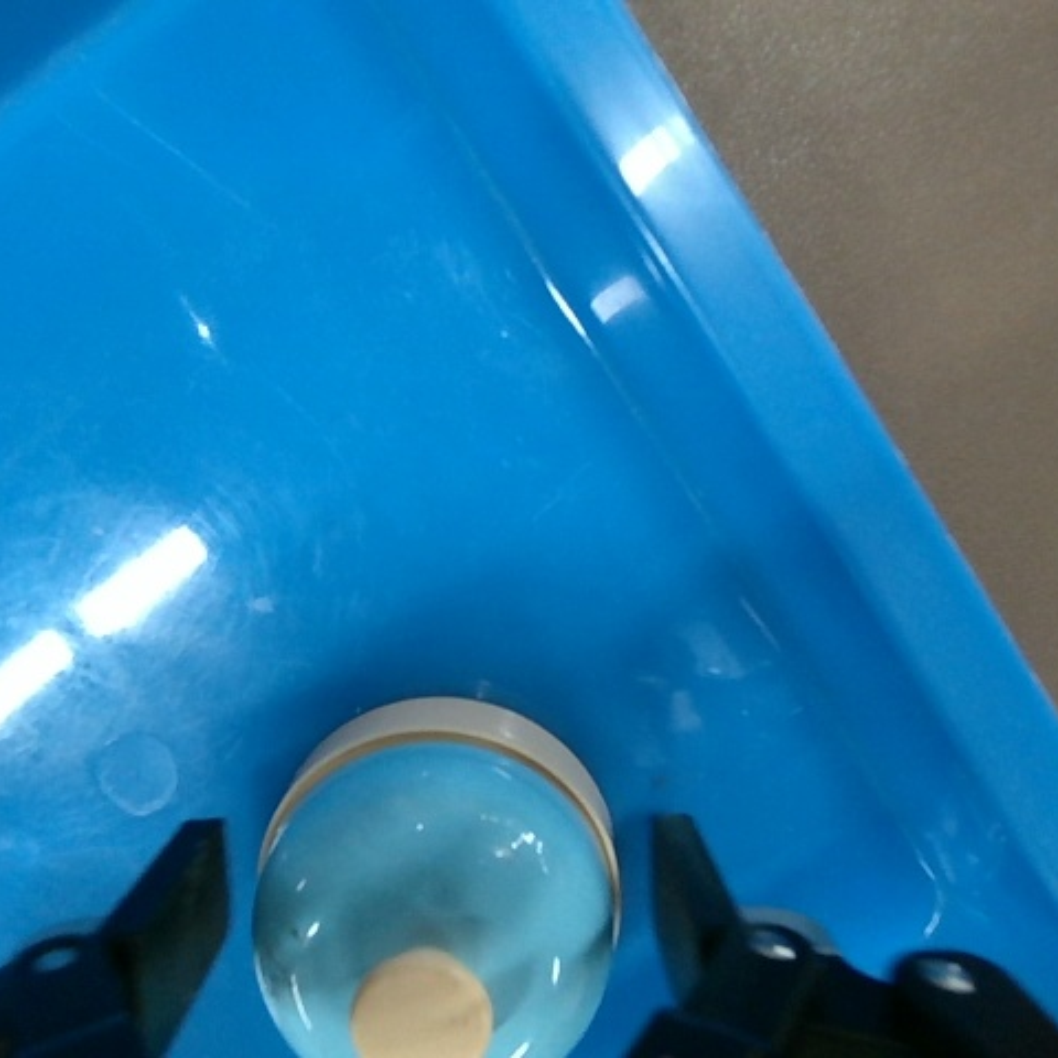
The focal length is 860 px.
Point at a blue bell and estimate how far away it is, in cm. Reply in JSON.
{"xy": [439, 873], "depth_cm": 12.6}
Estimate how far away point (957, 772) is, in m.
0.128
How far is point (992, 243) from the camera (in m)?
0.143
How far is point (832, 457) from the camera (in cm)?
11.7
